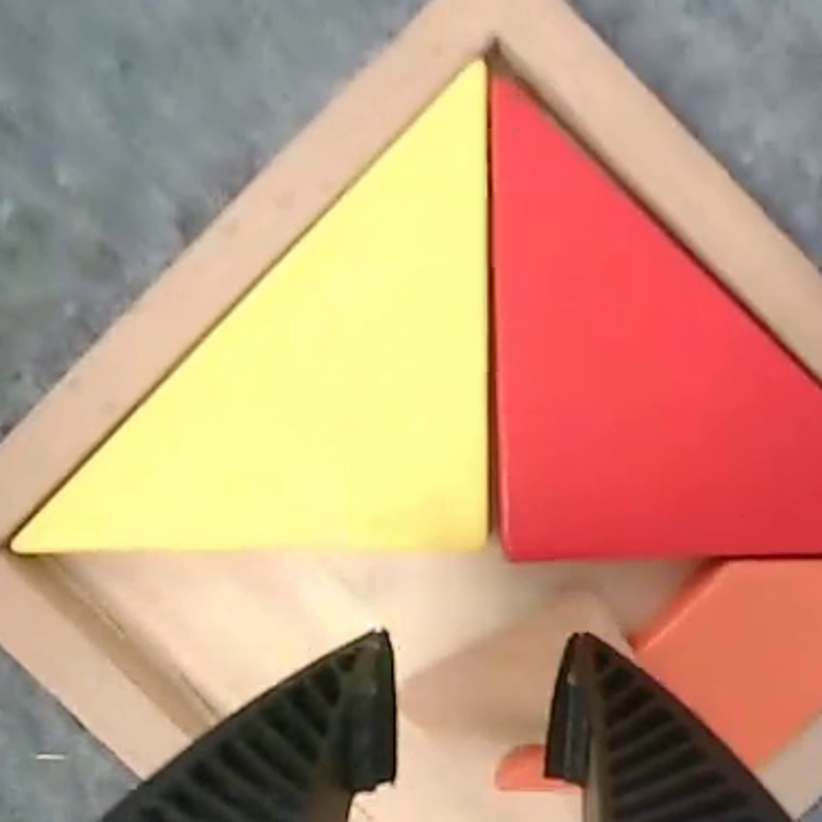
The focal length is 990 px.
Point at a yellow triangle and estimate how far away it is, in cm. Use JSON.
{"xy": [322, 422], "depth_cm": 14.5}
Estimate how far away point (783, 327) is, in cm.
14.2
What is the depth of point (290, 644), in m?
0.157
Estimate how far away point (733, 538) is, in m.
0.144
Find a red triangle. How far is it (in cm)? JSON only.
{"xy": [659, 425], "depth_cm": 14.4}
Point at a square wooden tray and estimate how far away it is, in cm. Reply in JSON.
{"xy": [153, 642], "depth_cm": 15.7}
